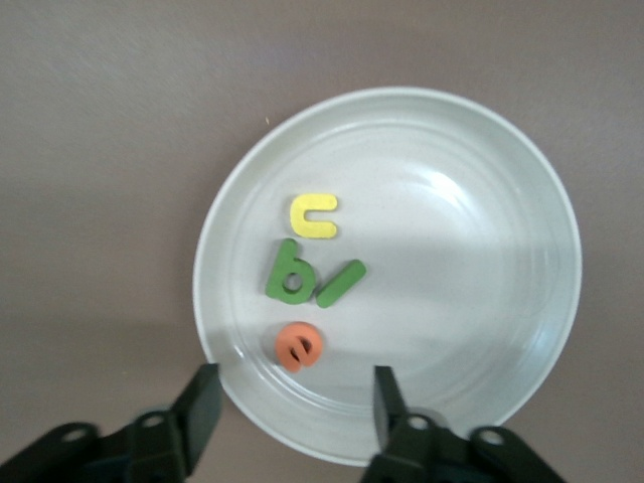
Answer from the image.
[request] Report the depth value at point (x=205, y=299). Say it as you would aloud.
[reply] twenty centimetres
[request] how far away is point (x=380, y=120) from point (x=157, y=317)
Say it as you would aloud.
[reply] sixteen centimetres
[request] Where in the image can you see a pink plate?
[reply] pink plate not found
